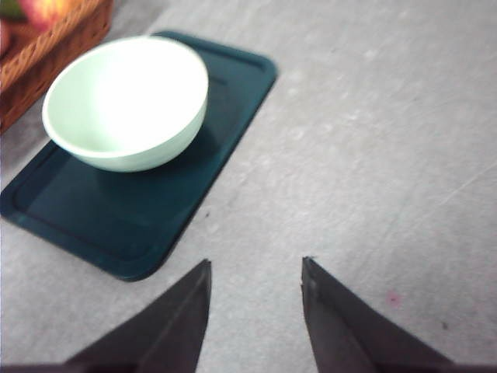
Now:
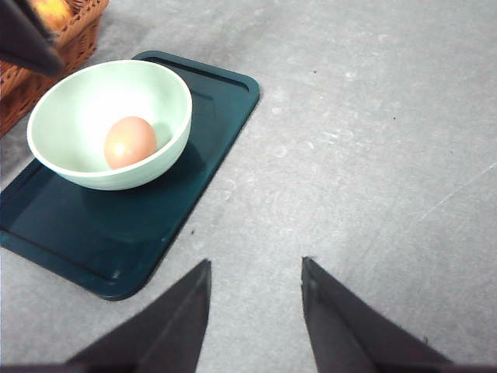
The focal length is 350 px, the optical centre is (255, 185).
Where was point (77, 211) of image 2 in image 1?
[93, 193]
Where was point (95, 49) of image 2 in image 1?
[108, 30]
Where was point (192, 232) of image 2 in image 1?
[207, 215]
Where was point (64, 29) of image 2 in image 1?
[79, 8]
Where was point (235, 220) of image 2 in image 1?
[250, 203]
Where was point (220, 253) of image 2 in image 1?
[235, 236]
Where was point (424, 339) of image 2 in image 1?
[442, 327]
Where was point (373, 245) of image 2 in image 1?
[391, 230]
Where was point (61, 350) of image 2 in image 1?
[78, 330]
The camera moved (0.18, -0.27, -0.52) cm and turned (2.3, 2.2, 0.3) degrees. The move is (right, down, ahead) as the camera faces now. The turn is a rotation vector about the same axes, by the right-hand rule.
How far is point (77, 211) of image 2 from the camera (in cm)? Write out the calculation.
Same point in image 1: (93, 193)
Lens distortion: small
With the camera's turn undone = (93, 193) rotated by (-2.3, -2.2, -0.3) degrees = (76, 208)
Disparity in y = 208 − 211 = -3 px, too small to triangulate
Depth by eye ≈ 30.8 cm
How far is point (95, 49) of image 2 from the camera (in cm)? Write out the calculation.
Same point in image 1: (108, 30)
Lens distortion: small
With the camera's turn undone = (108, 30) rotated by (-2.3, -2.2, -0.3) degrees = (94, 45)
Disparity in y = 45 − 49 = -4 px, too small to triangulate
Depth by eye ≈ 43.4 cm
